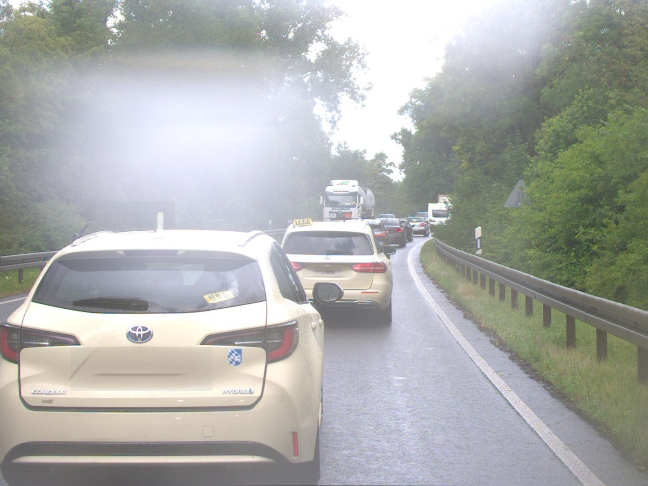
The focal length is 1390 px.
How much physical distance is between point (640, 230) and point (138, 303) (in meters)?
19.8

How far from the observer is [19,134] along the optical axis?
4049cm

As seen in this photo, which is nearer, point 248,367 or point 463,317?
point 248,367

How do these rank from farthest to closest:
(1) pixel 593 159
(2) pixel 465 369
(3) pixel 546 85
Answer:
1. (3) pixel 546 85
2. (1) pixel 593 159
3. (2) pixel 465 369

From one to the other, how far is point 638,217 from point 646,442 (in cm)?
1859

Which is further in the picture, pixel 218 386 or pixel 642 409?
pixel 642 409

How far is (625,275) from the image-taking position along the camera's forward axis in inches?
930

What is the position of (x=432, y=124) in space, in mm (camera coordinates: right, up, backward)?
(4613, 4990, -58992)

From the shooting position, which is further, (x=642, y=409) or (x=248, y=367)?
(x=642, y=409)

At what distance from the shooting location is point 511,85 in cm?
5562

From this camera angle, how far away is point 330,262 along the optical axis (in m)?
18.9

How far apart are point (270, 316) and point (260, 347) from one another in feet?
0.60

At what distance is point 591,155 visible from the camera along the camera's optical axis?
103 feet

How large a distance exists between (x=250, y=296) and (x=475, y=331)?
40.4 ft

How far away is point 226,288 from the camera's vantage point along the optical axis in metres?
7.63

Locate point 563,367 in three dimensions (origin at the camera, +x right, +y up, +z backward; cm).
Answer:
(232, -120, -1341)

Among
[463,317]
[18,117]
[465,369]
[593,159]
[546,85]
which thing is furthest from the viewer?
[546,85]

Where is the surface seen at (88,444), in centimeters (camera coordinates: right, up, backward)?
(-113, -97, -671)

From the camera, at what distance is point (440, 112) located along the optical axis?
2325 inches

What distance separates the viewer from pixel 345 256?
1891 centimetres

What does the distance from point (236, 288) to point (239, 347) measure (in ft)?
2.93

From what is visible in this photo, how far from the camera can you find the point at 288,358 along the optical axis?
6876 mm

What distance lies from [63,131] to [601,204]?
20.9 meters
